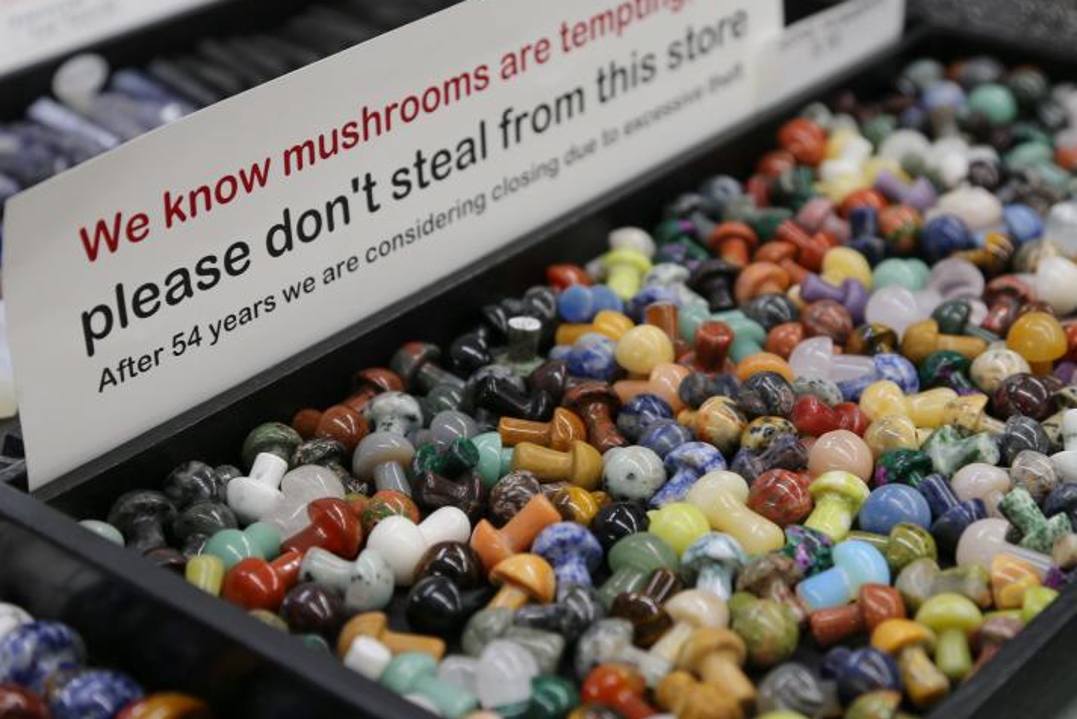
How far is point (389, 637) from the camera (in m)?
0.366
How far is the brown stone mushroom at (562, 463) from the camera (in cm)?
42.0
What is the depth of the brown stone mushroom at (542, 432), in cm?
43.1
